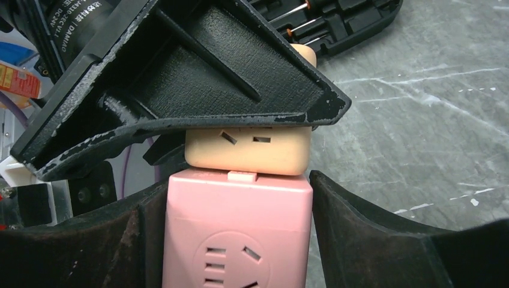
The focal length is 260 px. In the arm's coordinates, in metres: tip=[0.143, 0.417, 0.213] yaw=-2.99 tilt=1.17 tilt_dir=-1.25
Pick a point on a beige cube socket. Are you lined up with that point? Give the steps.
Beige cube socket: pixel (259, 150)
Spot straight below the gripper: (249, 175)
Gap right in the picture ≈ 0.021 m
Gap up in the picture ≈ 0.004 m
Picture right, in the arm's axes = (cos(yaw), sin(yaw)) = (cos(-2.99), sin(-2.99)) = (-0.989, -0.151)
Picture up, in the arm's axes = (-sin(yaw), cos(yaw)) = (0.151, -0.989)
Move = gap right × picture right + gap up × picture up = 0.021 × (-0.989, -0.151) + 0.004 × (0.151, -0.989) = (-0.020, -0.007) m
Goal = tip + move = (0.143, 0.417) + (-0.020, -0.007) = (0.123, 0.410) m
Length of the move = √((-0.020)² + (-0.007)²) = 0.021 m
Lined up (within 0.02 m)? 0.021 ≥ 0.02, so no
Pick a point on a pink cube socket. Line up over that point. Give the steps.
Pink cube socket: pixel (239, 212)
Spot straight below the gripper: (249, 175)
Gap right in the picture ≈ 0.014 m, after correcting for the viewing angle (in raw pixels, the point is left of the landing spot)
Gap up in the picture ≈ -0.021 m
Picture right, in the arm's axes = (cos(yaw), sin(yaw)) = (cos(-2.99), sin(-2.99)) = (-0.989, -0.151)
Picture up, in the arm's axes = (-sin(yaw), cos(yaw)) = (0.151, -0.989)
Move = gap right × picture right + gap up × picture up = 0.014 × (-0.989, -0.151) + (-0.021) × (0.151, -0.989) = (-0.017, 0.019) m
Goal = tip + move = (0.143, 0.417) + (-0.017, 0.019) = (0.126, 0.436) m
Length of the move = √((-0.017)² + 0.019²) = 0.025 m
Lined up before moving (within 0.02 m)? 0.025 ≥ 0.02, so no
